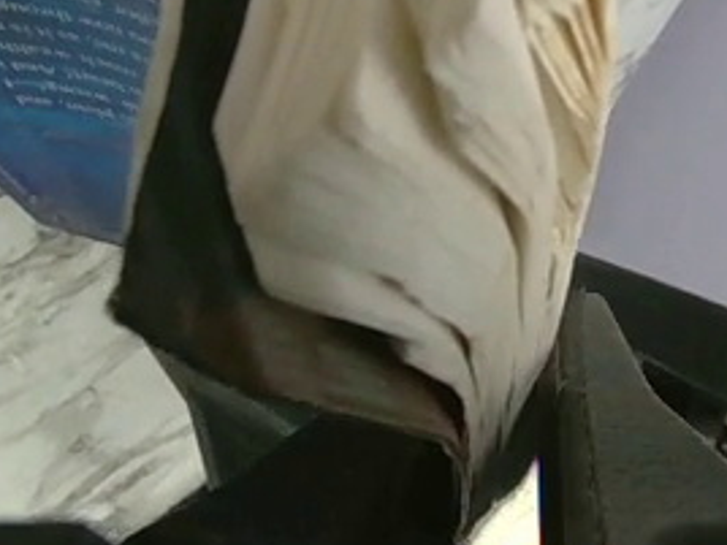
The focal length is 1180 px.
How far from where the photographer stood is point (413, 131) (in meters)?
0.096

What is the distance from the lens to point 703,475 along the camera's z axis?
0.085 metres

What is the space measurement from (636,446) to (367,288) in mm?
26

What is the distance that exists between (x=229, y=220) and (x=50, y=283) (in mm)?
252

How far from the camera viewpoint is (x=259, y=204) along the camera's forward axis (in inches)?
3.91

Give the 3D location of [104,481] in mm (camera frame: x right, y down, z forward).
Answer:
(-99, 81, 496)

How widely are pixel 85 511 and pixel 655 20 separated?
0.446 meters

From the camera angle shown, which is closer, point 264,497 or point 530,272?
point 264,497

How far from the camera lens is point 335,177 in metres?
0.097

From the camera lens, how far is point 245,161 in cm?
9.8

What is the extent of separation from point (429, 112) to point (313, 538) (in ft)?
0.121

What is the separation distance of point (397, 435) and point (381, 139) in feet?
0.078

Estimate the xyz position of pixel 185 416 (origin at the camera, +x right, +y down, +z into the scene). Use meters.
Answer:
(-0.071, 0.059, 0.516)

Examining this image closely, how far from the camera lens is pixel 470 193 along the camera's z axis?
101mm

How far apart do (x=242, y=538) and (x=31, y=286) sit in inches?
10.67

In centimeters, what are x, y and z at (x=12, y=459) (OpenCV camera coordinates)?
(-11.0, 5.9, 40.7)

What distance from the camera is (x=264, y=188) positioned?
98 millimetres

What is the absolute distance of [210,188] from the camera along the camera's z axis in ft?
0.333

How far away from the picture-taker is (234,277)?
10.3cm
